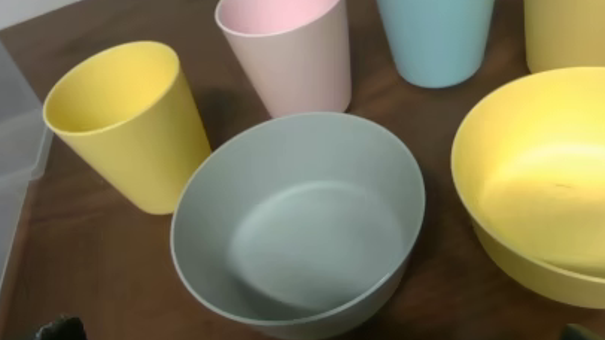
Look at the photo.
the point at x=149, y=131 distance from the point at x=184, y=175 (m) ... 0.042
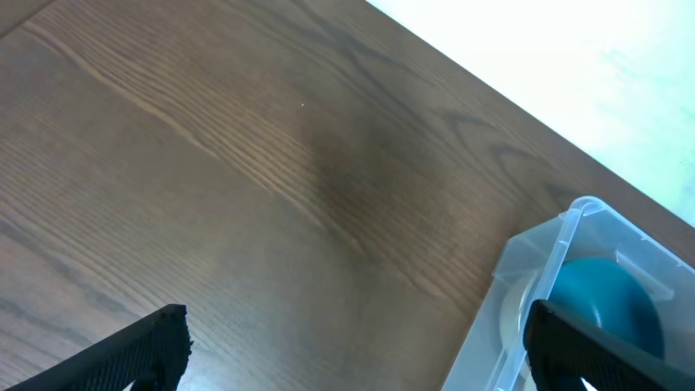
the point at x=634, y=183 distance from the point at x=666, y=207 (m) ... 0.073
